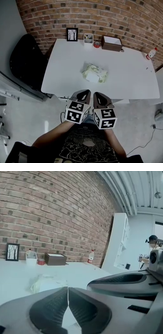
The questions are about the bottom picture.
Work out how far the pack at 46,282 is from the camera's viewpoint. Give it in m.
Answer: 0.239 m.
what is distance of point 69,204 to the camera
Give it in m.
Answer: 0.670 m.
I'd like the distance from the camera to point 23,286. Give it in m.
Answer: 0.228 m.
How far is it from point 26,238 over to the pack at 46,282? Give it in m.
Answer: 0.475 m.
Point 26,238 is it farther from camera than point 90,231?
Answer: No.
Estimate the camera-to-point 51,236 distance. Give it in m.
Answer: 0.628 m.
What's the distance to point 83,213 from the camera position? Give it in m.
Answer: 0.846 m.
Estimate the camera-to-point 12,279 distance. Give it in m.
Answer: 0.220 m.
